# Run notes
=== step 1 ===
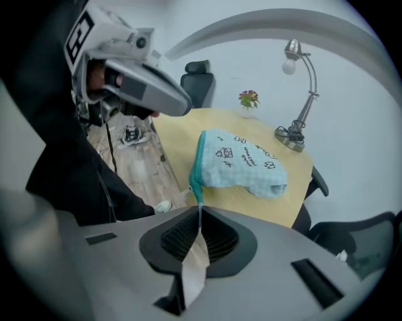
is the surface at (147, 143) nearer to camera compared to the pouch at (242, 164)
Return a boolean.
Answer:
False
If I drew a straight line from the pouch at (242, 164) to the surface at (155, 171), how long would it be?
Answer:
Estimated: 114.1 cm.
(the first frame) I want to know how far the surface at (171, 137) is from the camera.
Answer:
Roughly 27.6 cm from the viewpoint.
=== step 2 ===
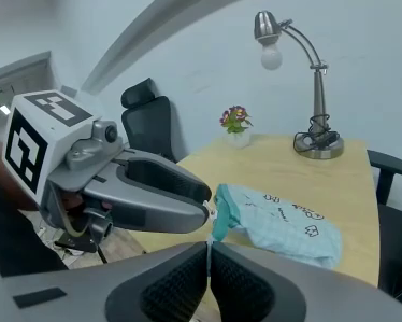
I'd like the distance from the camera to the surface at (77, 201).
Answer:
Depth: 12.3 cm.
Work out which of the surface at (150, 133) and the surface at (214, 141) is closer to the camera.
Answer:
I'd say the surface at (214, 141).
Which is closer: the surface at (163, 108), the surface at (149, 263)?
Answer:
The closer one is the surface at (149, 263).
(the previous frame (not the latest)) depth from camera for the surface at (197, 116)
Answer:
Depth: 42.1 cm.
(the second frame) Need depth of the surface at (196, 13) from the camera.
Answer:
The depth is 68.3 cm.
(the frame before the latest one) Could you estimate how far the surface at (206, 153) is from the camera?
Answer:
Maybe 16.9 cm.
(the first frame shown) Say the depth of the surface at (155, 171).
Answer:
About 109.3 cm.
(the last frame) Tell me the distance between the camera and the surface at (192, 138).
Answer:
Around 117.2 cm.
